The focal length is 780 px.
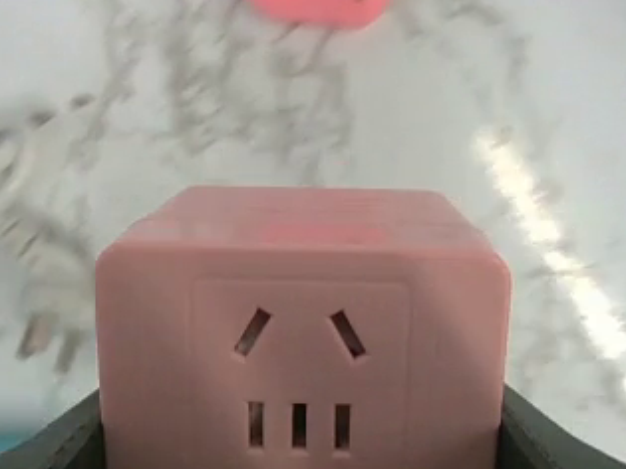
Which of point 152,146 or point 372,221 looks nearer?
point 372,221

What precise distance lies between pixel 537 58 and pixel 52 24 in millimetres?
198

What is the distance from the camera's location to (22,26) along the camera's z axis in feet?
1.049

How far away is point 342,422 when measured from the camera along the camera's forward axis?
0.364 feet

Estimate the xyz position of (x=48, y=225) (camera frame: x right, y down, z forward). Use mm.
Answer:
(-110, -3, 324)

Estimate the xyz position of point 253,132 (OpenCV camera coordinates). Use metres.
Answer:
(-0.025, -0.042, 0.325)

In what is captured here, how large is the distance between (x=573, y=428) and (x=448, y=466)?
25.1cm

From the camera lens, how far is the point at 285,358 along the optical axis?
0.109 m

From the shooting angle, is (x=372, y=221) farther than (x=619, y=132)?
No

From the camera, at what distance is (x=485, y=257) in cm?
10.7

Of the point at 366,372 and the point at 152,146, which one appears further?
the point at 152,146

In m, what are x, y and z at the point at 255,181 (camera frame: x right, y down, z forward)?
(-0.024, -0.021, 0.326)

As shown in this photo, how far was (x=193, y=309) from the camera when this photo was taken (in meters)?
0.109

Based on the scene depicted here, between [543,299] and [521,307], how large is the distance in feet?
0.033

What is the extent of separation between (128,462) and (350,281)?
43 mm

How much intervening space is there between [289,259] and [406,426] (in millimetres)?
30

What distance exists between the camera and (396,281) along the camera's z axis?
10.8 cm

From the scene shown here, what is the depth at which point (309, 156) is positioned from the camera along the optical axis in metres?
0.327

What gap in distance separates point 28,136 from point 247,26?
0.327ft

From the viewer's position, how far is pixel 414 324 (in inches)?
4.27

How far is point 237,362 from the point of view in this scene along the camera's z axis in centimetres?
11.0
